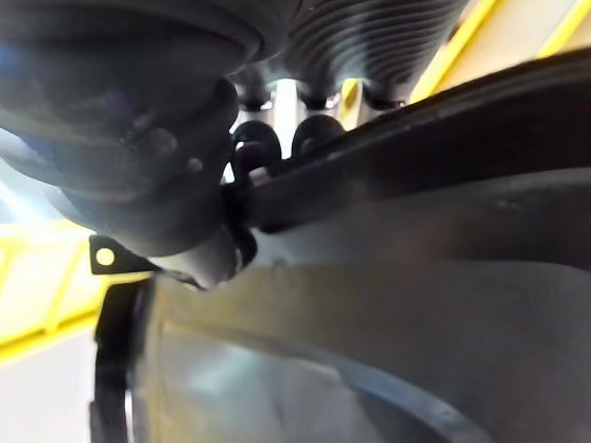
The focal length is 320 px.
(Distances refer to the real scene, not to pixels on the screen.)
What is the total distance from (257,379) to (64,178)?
0.233ft

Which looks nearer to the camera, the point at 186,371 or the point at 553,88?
the point at 553,88

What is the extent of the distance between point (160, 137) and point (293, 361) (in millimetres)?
63

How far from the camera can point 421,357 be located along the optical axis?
0.217 feet

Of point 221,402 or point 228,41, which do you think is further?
point 221,402

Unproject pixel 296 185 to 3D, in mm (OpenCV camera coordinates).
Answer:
(0, -8, 73)

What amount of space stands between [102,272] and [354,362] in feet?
0.272

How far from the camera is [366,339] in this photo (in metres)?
0.072

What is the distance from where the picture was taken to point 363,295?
2.87 inches

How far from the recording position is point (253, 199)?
3.06 inches

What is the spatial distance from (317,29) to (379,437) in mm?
89

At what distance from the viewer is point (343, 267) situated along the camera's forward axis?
0.075 m

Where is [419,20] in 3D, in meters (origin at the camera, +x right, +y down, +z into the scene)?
(0.023, -0.038, 0.064)

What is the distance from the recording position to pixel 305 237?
0.079 meters

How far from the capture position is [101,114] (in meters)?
0.037

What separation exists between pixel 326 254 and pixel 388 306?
0.018 meters

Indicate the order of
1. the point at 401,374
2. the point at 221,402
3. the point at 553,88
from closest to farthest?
the point at 553,88, the point at 401,374, the point at 221,402

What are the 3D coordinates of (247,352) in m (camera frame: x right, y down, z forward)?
(-0.014, 0.038, 0.090)

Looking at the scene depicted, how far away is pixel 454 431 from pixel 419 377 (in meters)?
0.010

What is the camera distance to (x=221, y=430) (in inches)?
4.18

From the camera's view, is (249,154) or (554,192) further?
(249,154)

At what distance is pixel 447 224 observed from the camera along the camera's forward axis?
2.43 inches

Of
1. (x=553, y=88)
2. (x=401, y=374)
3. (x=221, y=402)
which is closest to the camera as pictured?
(x=553, y=88)
